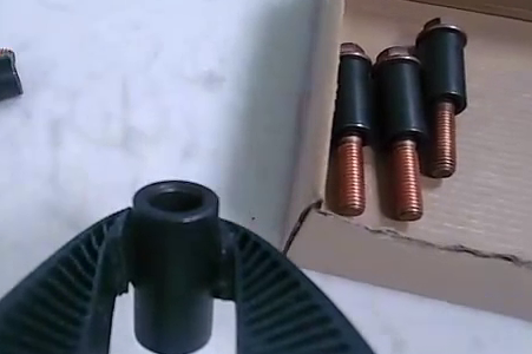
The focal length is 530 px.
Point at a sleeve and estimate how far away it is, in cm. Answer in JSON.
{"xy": [172, 269], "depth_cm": 11.8}
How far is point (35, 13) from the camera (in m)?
0.259
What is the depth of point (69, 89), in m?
0.234
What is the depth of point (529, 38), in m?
0.251
